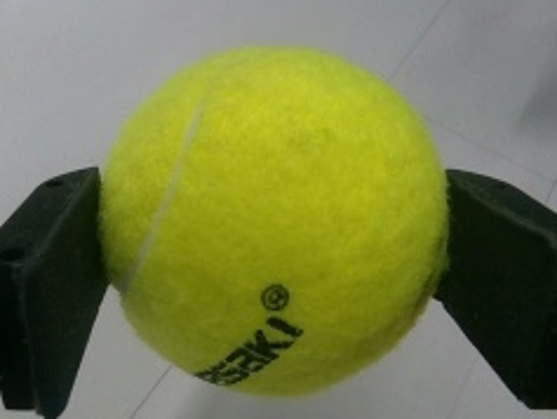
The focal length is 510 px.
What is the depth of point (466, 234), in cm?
9.6
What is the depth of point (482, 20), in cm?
29.4
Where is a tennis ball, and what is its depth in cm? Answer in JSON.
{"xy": [273, 213], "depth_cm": 8.1}
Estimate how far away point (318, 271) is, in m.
0.083
